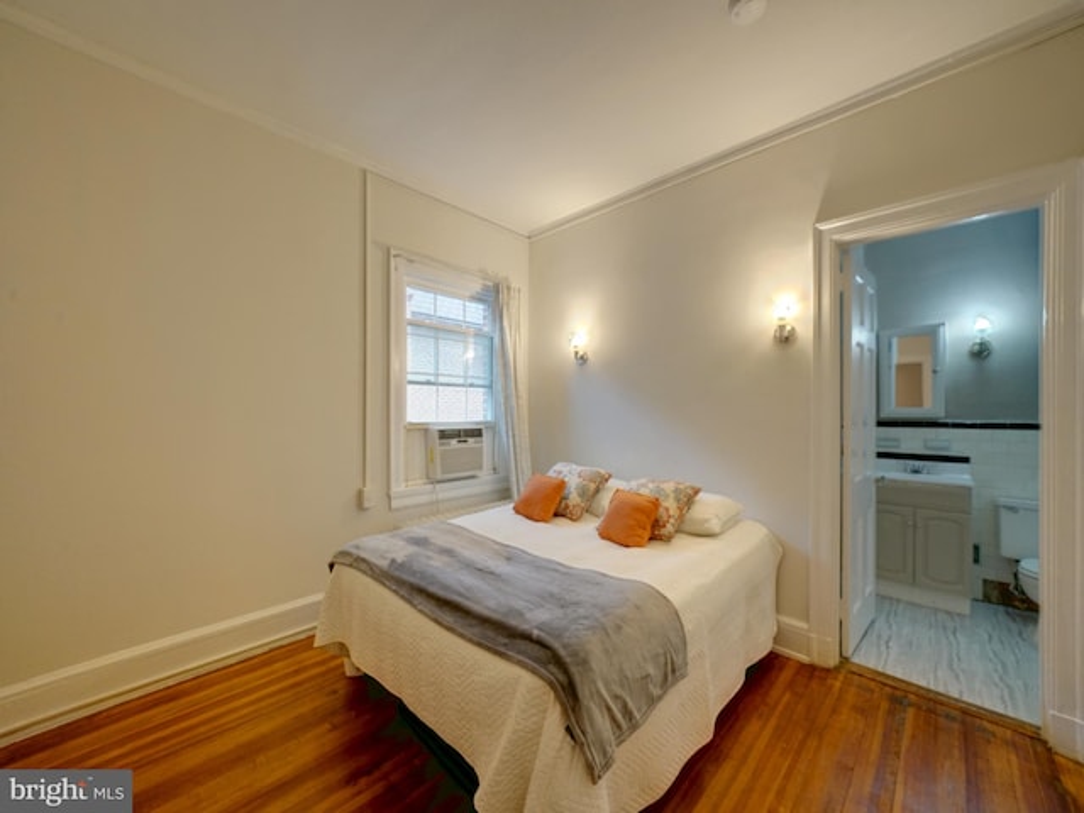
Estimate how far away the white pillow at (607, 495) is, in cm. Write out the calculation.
Edges: (621, 479), (592, 515)
Real span ≈ 29.2 cm
Apparent span = √((621 - 592)² + (515 - 479)²) = 46 px
Focal length ≈ 420 px
Depth = focal length · real span / apparent span = 420 · 29.2 / 46 = 266.6 cm
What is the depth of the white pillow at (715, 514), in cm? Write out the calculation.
Edges: (685, 515), (742, 515)
Real span ≈ 30.6 cm
Apparent span = 742 - 685 = 57 px
Depth = focal length · real span / apparent span = 420 · 30.6 / 57 = 225.5 cm
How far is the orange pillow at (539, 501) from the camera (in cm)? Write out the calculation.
Edges: (548, 474), (528, 520)
Real span ≈ 31.0 cm
Apparent span = √((548 - 528)² + (520 - 474)²) = 50 px
Depth = focal length · real span / apparent span = 420 · 31.0 / 50 = 260.4 cm
